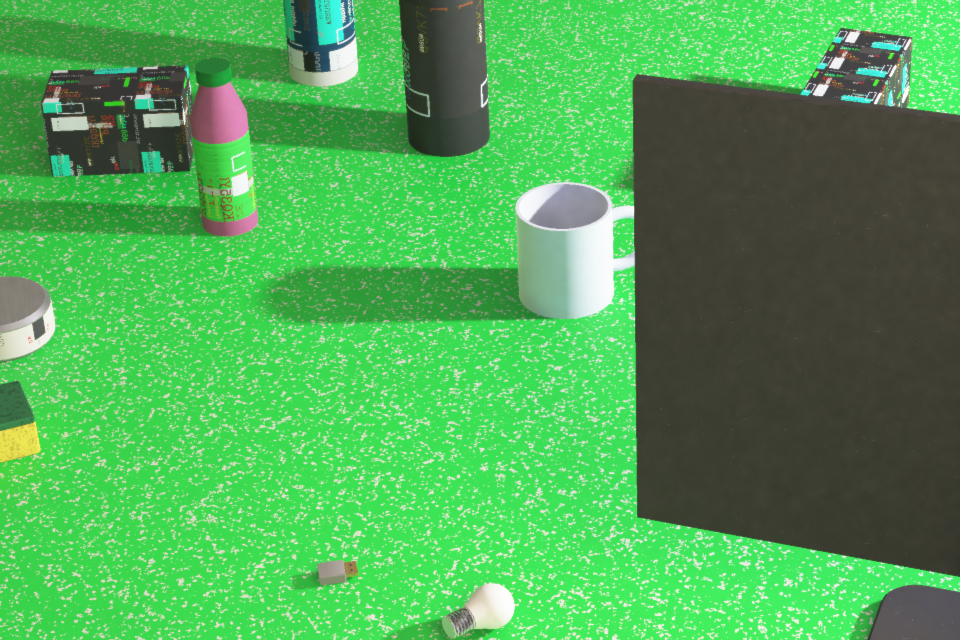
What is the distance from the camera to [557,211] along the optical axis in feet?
6.716

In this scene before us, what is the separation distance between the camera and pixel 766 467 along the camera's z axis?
62.08 inches

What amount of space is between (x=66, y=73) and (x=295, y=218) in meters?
0.272

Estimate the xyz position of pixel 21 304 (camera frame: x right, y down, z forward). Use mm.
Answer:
(-374, -13, 2004)

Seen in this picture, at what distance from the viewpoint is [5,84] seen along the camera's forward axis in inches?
95.13

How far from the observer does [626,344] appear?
198.0 centimetres

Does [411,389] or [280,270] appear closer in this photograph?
[411,389]

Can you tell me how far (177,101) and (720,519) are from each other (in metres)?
0.808

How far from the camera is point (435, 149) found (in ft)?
7.389

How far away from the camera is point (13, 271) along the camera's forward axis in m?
2.116

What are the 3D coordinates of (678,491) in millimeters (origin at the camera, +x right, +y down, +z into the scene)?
(130, 112, 1612)

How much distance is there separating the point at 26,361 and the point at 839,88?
2.468 feet

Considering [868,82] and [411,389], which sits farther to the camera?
[868,82]

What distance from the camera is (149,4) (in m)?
2.557

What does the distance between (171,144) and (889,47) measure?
0.661m

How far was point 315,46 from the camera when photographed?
2.361 m

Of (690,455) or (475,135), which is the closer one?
(690,455)
